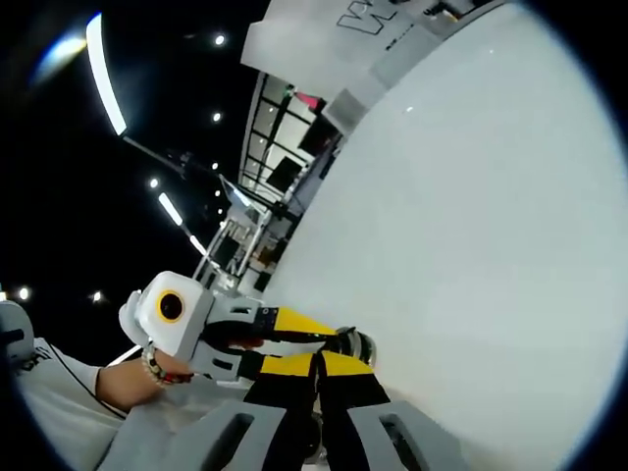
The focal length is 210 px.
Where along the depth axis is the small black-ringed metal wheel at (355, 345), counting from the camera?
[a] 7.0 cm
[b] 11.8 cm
b
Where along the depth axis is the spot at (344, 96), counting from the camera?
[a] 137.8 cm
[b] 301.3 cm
a
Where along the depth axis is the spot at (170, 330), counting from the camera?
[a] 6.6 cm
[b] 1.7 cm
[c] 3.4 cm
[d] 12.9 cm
d
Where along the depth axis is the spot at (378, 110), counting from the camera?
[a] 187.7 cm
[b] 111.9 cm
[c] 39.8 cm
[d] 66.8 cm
d
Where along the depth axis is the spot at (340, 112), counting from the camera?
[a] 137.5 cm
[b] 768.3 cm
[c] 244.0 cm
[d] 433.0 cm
a
